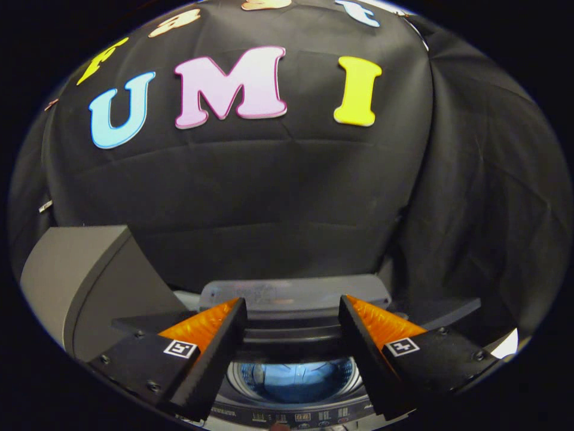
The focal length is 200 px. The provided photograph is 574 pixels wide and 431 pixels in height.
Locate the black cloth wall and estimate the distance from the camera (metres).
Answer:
(265, 197), 0.662 metres

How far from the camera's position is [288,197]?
0.673m

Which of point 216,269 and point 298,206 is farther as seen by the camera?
point 216,269

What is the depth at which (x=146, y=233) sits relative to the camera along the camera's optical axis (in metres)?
0.684

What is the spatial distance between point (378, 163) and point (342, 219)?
283 mm

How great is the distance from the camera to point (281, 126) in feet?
1.758

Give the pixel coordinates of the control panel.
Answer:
(289, 416)

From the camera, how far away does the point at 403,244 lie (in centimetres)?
78.9

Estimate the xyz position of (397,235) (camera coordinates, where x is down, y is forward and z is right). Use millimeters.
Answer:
(105, 827, 526)

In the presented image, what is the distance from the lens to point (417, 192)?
0.680 meters

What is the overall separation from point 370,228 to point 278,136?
22.23 inches

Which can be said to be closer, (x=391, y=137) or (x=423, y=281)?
(x=391, y=137)

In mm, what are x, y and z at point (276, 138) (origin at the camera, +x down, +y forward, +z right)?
(-269, 556, -33)

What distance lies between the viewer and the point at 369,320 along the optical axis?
98 mm

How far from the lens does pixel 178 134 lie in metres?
0.506

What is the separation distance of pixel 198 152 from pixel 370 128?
0.564m

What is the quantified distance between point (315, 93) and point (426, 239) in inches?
29.67

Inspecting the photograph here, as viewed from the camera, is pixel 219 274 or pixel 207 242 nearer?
pixel 207 242

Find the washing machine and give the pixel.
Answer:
(295,383)

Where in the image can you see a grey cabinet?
(80,281)

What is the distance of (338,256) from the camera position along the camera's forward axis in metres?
0.866

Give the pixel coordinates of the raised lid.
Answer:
[295,296]
